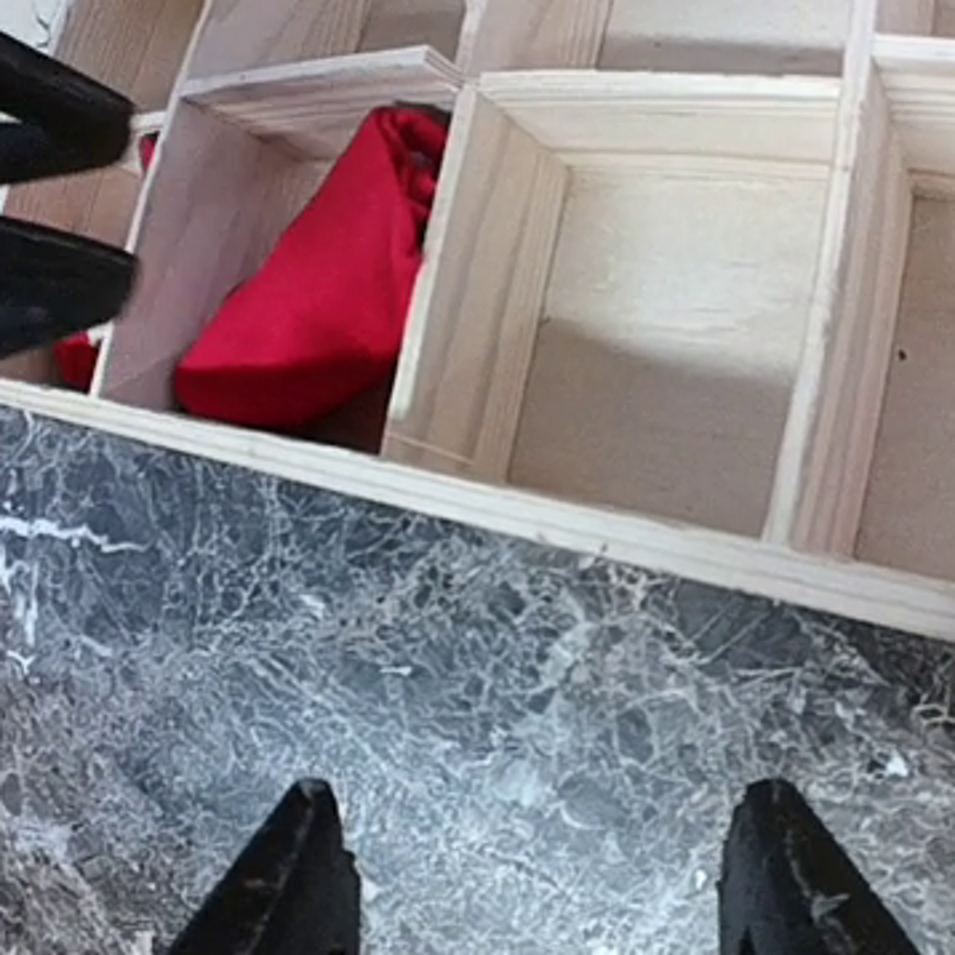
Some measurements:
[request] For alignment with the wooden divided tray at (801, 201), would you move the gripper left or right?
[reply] Right.
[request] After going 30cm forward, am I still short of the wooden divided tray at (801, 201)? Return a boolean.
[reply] False
